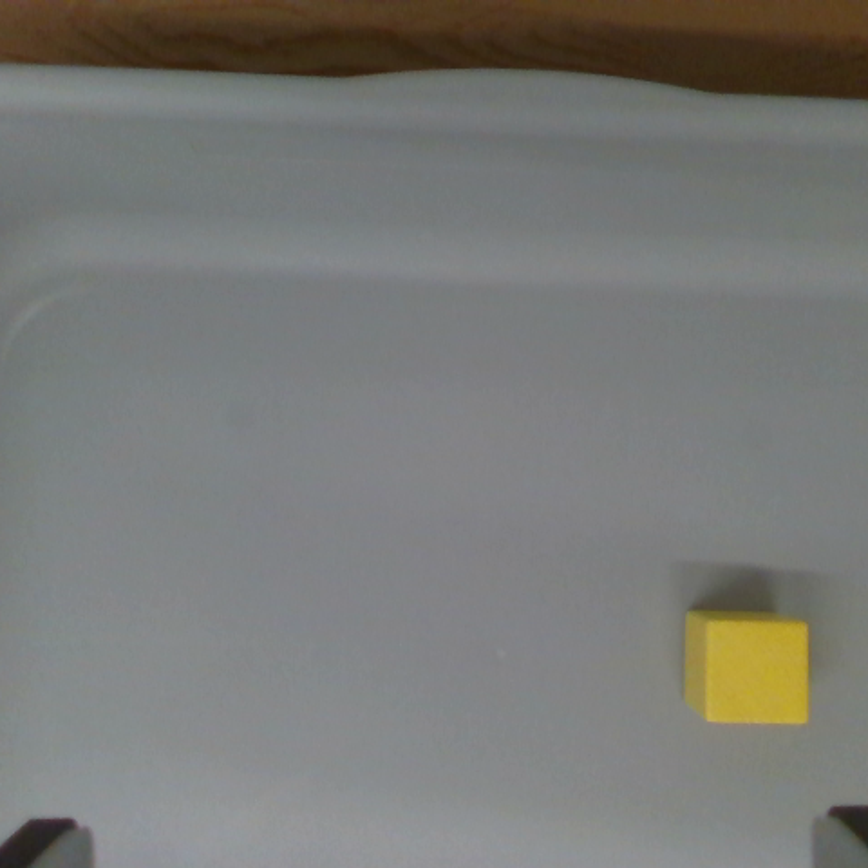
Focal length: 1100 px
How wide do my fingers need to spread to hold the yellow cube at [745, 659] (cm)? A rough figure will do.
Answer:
5
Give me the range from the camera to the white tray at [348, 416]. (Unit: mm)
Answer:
522
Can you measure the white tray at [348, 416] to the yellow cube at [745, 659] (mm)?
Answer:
210
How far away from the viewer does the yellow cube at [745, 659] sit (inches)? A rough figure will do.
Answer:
19
